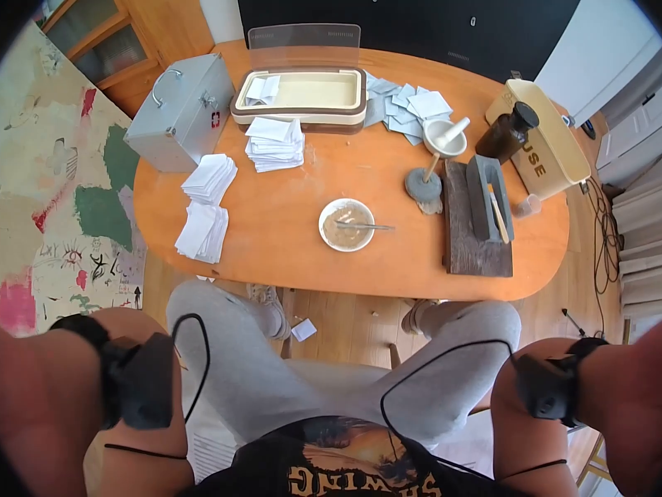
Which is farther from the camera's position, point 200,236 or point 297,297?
point 297,297

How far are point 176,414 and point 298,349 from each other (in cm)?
89.8

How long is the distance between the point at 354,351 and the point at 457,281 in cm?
71.1

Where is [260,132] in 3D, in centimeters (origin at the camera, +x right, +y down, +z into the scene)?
(-13.2, -21.4, 42.4)

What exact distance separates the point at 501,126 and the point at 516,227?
23.2 centimetres

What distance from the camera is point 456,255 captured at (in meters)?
0.411

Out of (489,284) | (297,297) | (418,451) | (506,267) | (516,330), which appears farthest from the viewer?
(297,297)

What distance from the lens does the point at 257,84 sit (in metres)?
0.461

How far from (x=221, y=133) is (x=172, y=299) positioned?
37.9 cm

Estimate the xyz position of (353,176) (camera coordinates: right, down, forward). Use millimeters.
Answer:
(44, -140, 481)

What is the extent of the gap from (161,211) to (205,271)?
185 millimetres

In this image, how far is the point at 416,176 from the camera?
45.3 cm

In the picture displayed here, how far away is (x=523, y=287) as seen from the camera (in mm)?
434

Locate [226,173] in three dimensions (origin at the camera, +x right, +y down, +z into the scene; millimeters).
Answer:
(-204, -147, 451)

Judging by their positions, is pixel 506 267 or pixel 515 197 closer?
pixel 506 267

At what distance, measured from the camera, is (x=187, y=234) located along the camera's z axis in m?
0.413

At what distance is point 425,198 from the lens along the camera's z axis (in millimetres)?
452

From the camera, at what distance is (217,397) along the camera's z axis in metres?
0.358

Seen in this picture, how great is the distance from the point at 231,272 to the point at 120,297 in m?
0.990

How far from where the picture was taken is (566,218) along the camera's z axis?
471mm

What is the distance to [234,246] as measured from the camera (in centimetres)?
45.5

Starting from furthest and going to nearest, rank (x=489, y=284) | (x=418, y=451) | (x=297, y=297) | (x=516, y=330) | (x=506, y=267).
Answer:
(x=297, y=297) → (x=489, y=284) → (x=506, y=267) → (x=516, y=330) → (x=418, y=451)

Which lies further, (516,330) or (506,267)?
(506,267)
